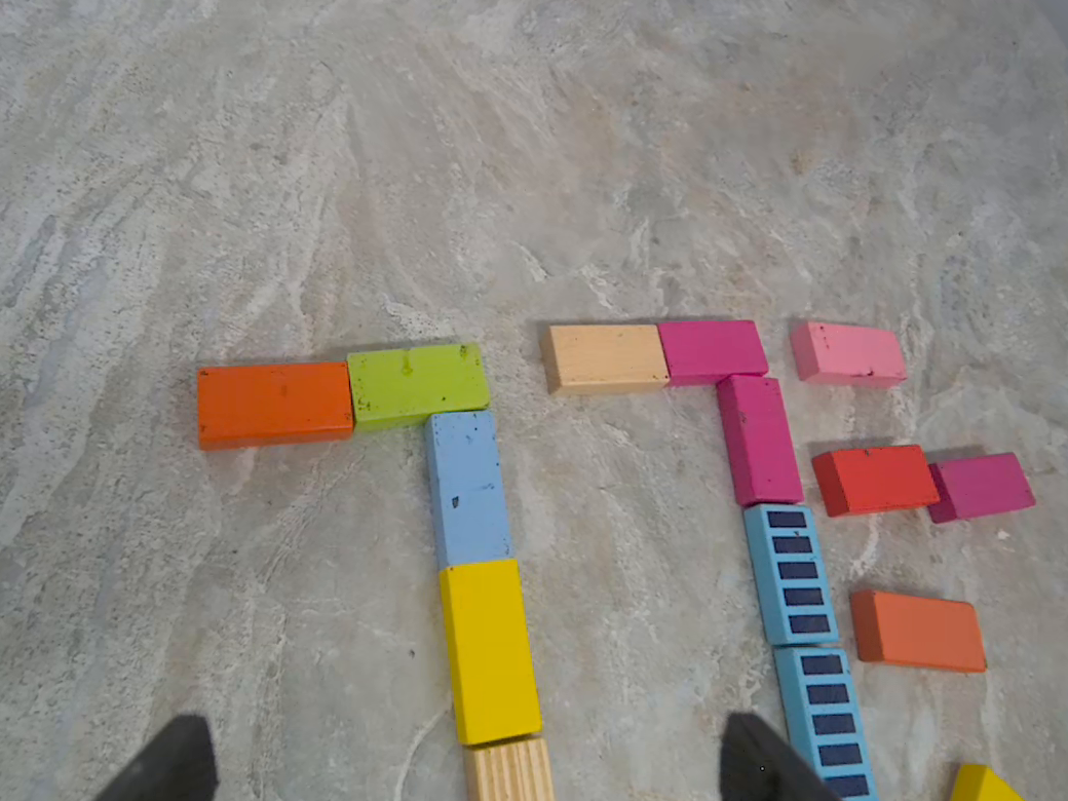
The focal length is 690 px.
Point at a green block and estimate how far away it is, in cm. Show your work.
Location: (413, 382)
Endpoints: (352, 393), (484, 376)
Span in pixels = √((484 - 352)² + (393 - 376)²) = 133 px
Real span ≈ 5.8 cm
Distance from the camera = focal length × real span / span in pixels = 690 × 5.8 / 133 = 30.1 cm
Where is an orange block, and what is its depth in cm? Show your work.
Location: (269, 404)
Endpoints: (198, 408), (351, 403)
Span in pixels = √((351 - 198)² + (408 - 403)²) = 153 px
Real span ≈ 6.0 cm
Distance from the camera = focal length × real span / span in pixels = 690 × 6.0 / 153 = 27.1 cm
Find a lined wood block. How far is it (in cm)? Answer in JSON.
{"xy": [508, 771], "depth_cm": 25.3}
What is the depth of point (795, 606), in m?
0.31
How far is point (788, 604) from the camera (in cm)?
31.3
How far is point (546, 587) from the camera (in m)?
0.30
